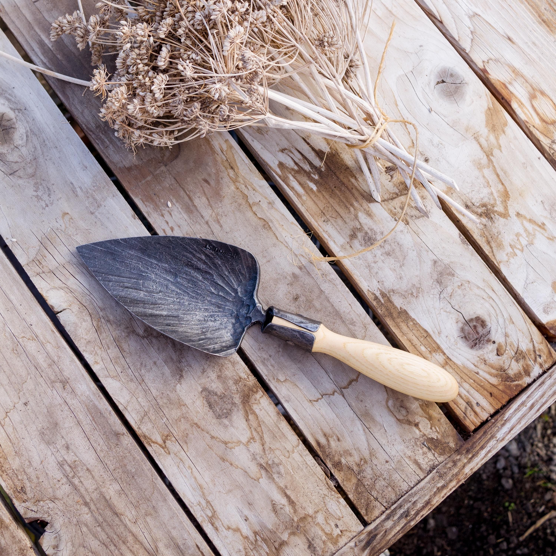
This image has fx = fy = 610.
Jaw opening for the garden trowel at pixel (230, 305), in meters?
0.078
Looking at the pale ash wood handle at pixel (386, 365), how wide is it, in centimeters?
2.6
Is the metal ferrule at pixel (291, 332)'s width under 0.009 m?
no
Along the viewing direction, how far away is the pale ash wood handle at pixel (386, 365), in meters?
0.446
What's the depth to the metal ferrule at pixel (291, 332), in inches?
17.7
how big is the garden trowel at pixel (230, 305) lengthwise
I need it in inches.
12.1
